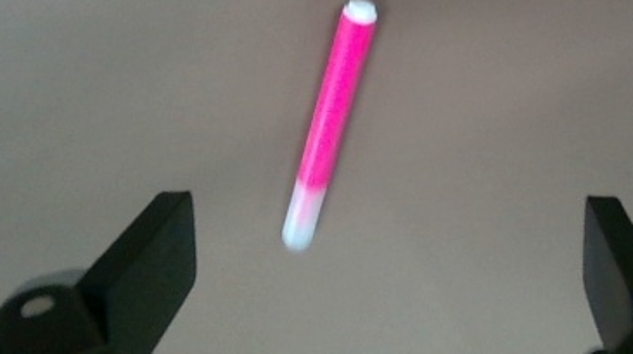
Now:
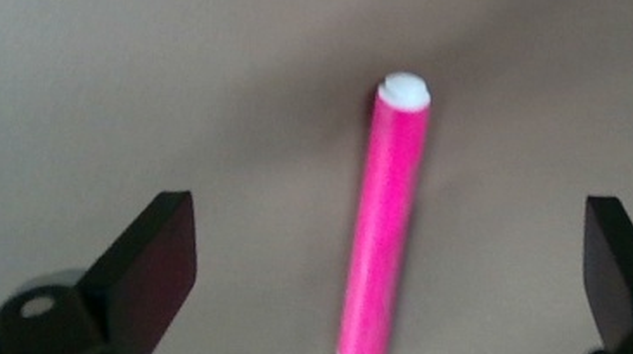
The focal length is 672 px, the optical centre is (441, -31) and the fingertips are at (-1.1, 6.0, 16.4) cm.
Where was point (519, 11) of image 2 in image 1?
out of view
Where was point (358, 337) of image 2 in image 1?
[309, 181]
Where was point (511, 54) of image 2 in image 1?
out of view
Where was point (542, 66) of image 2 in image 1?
[456, 2]
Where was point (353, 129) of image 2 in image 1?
[323, 32]
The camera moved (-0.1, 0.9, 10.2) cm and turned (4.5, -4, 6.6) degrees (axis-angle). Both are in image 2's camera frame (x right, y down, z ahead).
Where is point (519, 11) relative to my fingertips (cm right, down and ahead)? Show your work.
In image 1: out of view, so can't triangulate
Estimated depth ≈ 20.3 cm
Right of the camera = (x - centre x) · depth / focal length = (519 - 441) · 20.3 / 672 = 2.4 cm
Down from the camera = (y - centre y) · depth / focal length = (11 - (-31)) · 20.3 / 672 = 1.3 cm
From the fingertips = (right, down, depth) - fingertips = (2.4, 1.3, 20.3) - (-1.1, 6.0, 16.4) = (3.5, -4.7, 3.9) cm
Between the fingers? no
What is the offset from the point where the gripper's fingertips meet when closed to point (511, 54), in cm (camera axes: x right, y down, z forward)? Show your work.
In image 1: out of view, so can't triangulate
Estimated depth ≈ 20.6 cm
Right of the camera = (x - centre x) · depth / focal length = (511 - 441) · 20.6 / 672 = 2.1 cm
Down from the camera = (y - centre y) · depth / focal length = (54 - (-31)) · 20.6 / 672 = 2.6 cm
From the fingertips = (right, down, depth) - fingertips = (2.1, 2.6, 20.6) - (-1.1, 6.0, 16.4) = (3.2, -3.4, 4.2) cm
Between the fingers? no
